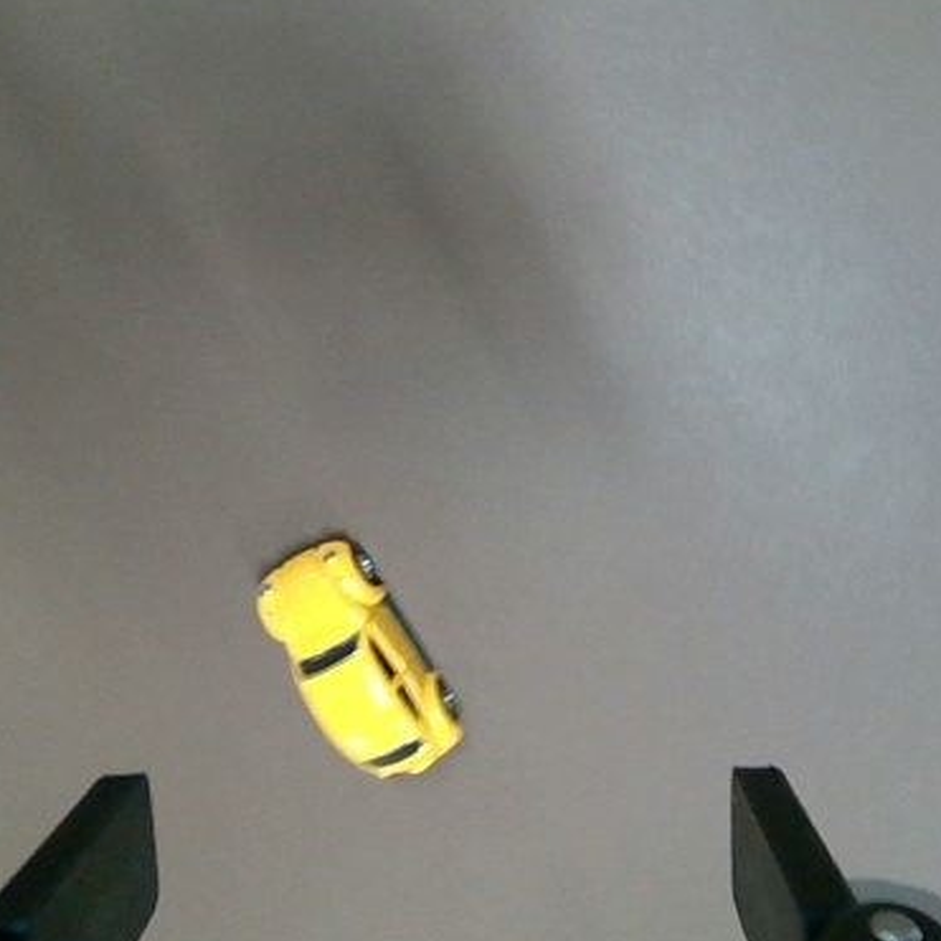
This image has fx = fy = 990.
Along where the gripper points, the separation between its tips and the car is 21.4 cm.
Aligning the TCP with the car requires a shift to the left.
